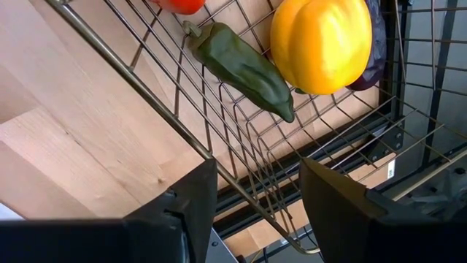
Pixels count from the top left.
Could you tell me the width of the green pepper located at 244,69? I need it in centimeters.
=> around 3.6 cm
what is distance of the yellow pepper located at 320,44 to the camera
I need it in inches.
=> around 6.9 in
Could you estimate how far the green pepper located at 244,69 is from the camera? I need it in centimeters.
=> around 20.1 cm
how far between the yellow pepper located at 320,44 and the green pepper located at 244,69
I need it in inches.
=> around 2.4 in
